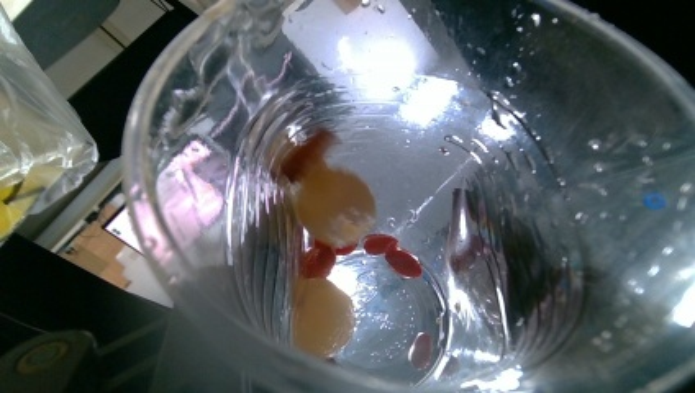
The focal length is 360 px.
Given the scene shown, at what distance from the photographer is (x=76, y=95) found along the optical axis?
30.81 inches

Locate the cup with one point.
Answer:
[410, 203]

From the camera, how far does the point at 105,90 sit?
31.65 inches
